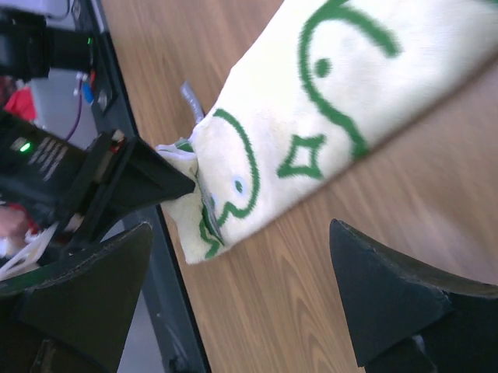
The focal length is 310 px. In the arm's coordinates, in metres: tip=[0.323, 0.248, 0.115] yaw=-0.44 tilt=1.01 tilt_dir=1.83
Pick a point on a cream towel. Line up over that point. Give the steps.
Cream towel: pixel (338, 73)
Spot straight below the gripper: (342, 199)
Gap right in the image ≈ -0.001 m
Gap up in the image ≈ 0.082 m
Image right, in the arm's axes = (cos(yaw), sin(yaw)) = (cos(-0.44), sin(-0.44)) = (0.905, -0.426)
Image up, in the arm's axes = (-sin(yaw), cos(yaw)) = (0.426, 0.905)
Move = gap right × image right + gap up × image up = -0.001 × (0.905, -0.426) + 0.082 × (0.426, 0.905) = (0.034, 0.075) m
Target = tip + move = (0.323, 0.248) + (0.034, 0.075) = (0.357, 0.323) m
Distance to move = √(0.034² + 0.075²) = 0.082 m
Already lined up (within 0.02 m)? 0.082 ≥ 0.02, so no
